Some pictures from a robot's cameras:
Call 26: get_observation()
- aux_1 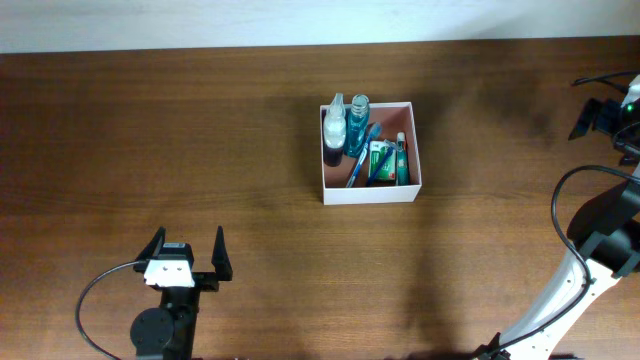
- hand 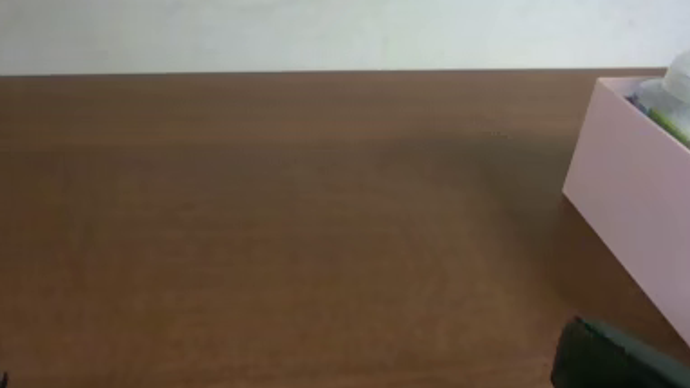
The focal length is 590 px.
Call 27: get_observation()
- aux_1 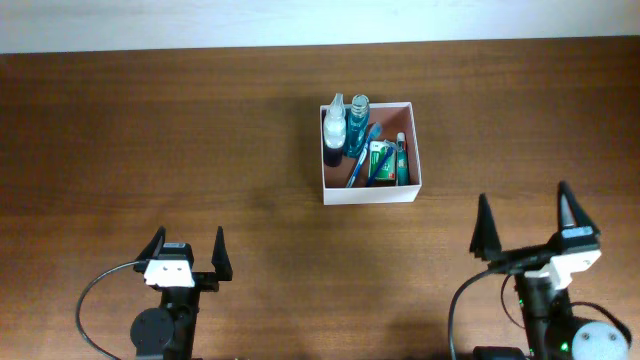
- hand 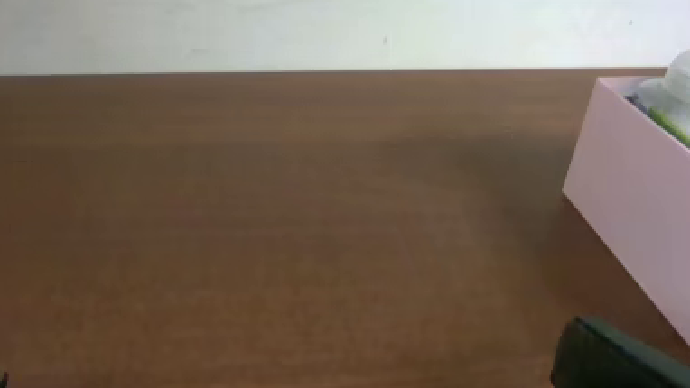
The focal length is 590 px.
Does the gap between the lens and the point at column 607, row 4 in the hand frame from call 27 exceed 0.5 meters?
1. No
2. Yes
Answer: 2
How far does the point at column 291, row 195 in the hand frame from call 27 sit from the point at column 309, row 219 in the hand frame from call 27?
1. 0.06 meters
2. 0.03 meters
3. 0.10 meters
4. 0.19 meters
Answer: 2
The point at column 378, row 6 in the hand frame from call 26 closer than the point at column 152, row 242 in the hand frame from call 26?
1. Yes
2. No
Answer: 2
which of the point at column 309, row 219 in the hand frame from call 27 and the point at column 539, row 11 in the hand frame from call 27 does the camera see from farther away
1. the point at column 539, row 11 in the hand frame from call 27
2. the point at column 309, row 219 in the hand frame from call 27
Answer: 1
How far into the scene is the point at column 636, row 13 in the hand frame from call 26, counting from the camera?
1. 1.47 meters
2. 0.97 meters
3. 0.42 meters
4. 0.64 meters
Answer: 4
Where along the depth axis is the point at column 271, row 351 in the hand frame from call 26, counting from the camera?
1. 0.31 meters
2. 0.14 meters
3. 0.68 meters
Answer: 1
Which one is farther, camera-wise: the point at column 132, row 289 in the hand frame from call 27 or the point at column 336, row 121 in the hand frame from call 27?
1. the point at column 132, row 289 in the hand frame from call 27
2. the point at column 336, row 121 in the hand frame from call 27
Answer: 2
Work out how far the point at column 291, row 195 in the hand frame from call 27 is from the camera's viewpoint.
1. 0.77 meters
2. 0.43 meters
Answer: 2
